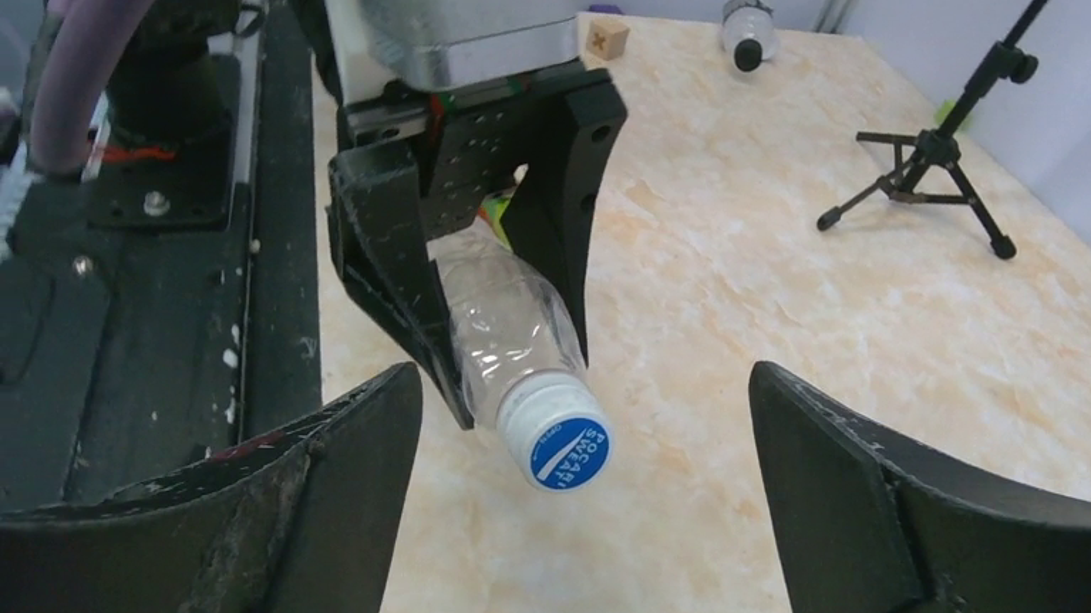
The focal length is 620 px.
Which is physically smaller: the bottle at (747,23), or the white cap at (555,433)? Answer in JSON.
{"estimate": "white cap"}
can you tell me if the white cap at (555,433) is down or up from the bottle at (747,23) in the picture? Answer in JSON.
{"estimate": "down"}
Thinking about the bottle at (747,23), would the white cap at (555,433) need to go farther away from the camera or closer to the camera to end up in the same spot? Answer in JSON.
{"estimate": "farther"}
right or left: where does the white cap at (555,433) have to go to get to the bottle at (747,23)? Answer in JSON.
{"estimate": "right"}
